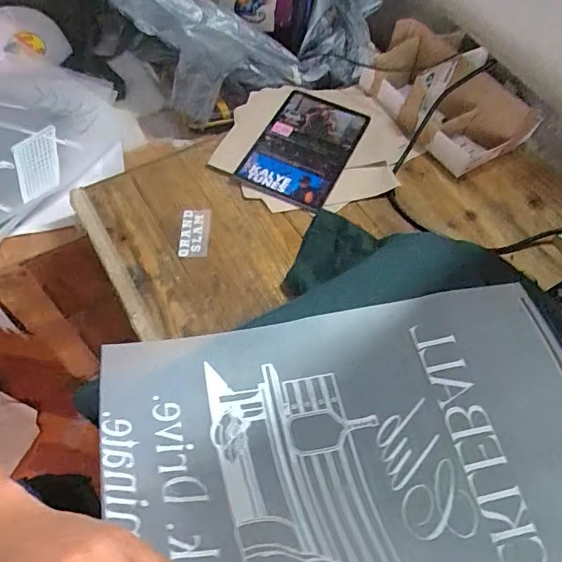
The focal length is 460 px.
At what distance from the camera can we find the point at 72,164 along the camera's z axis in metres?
0.939

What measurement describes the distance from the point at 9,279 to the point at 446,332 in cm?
72.8

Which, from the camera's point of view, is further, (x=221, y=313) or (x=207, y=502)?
(x=221, y=313)

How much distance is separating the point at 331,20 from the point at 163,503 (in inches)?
39.03

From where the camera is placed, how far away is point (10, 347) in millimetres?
1315

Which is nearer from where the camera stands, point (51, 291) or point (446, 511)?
point (446, 511)

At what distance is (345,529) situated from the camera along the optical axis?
39.7 cm

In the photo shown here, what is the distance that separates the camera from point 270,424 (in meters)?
0.460

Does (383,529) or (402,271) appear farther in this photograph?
(402,271)

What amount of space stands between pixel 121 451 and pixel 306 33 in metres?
0.886

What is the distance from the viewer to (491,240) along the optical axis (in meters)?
0.780

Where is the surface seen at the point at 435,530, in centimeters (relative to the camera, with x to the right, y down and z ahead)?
(14.0, 22.6, 41.9)

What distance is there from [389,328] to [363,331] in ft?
0.101

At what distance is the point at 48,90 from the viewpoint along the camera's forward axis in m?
0.985

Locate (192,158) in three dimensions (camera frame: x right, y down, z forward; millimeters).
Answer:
(-157, -216, 820)

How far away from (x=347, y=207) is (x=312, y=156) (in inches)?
4.87

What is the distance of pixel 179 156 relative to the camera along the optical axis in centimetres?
82.9

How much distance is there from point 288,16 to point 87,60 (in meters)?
0.429

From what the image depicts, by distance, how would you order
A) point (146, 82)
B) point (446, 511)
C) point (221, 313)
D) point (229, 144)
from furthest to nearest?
point (146, 82) > point (229, 144) > point (221, 313) > point (446, 511)

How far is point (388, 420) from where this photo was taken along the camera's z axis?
47.4cm

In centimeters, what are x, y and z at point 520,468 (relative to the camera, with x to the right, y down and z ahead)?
(23.7, 18.5, 45.8)

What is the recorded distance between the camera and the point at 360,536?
39.6 cm

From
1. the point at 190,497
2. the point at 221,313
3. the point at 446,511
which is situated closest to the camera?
the point at 190,497
